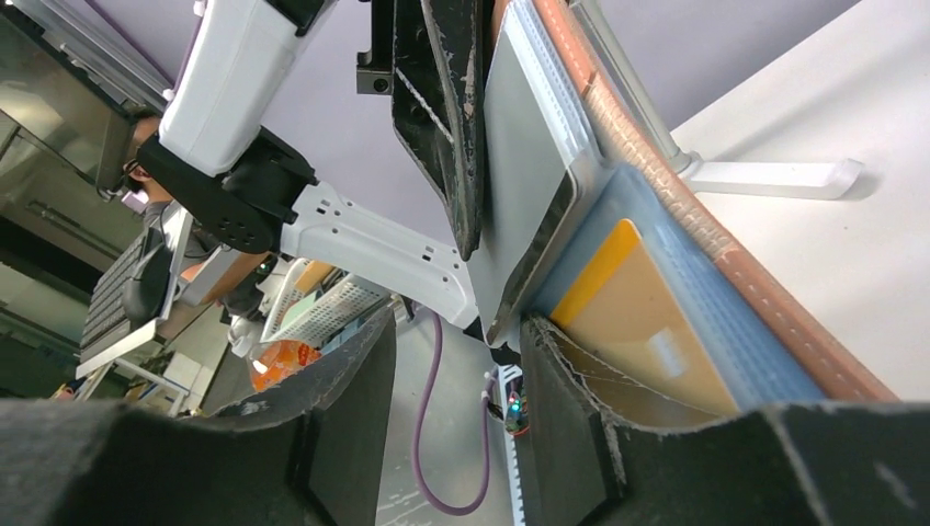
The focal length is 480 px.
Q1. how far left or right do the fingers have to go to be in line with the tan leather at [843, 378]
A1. Approximately 5.9 cm to the right.

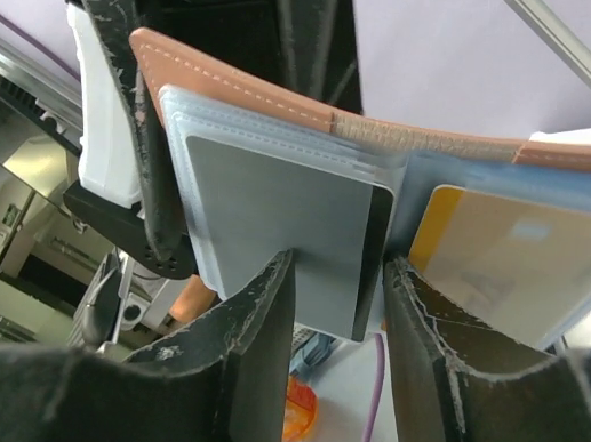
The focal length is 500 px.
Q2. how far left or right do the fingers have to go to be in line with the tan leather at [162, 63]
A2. Approximately 4.2 cm to the left.

